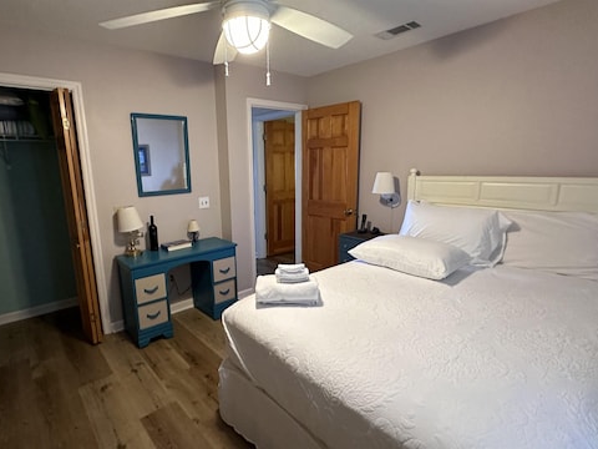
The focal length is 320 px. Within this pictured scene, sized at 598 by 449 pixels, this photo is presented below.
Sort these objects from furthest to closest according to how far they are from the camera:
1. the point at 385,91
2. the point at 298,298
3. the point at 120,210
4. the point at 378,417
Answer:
the point at 385,91
the point at 120,210
the point at 298,298
the point at 378,417

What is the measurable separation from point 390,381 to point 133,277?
2017 mm

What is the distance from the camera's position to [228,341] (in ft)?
5.36

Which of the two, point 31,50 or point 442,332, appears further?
point 31,50

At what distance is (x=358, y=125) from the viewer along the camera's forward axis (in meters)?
3.23

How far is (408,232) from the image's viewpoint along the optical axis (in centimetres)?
260

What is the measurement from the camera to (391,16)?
2215 mm

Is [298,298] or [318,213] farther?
[318,213]

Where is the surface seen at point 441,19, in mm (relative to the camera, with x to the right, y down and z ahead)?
(962, -1406, 2314)

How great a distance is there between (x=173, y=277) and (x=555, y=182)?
10.1ft

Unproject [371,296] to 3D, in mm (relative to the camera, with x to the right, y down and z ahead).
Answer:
(378, 384, 1763)

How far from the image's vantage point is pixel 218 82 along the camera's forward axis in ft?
9.87

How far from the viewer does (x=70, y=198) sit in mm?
2252

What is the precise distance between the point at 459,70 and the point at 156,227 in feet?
9.23

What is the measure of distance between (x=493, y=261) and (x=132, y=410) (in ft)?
8.19

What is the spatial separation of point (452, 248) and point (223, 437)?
176 centimetres

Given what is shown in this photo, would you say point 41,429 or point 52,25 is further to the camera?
point 52,25

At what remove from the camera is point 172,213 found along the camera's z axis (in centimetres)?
293

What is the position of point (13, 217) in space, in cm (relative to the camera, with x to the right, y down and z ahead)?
(-262, -6, 268)

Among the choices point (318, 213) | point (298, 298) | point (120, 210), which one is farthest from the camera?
point (318, 213)

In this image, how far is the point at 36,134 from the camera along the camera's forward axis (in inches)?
101

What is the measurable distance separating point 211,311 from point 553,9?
3347 mm

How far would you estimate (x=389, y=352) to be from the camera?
1247 millimetres
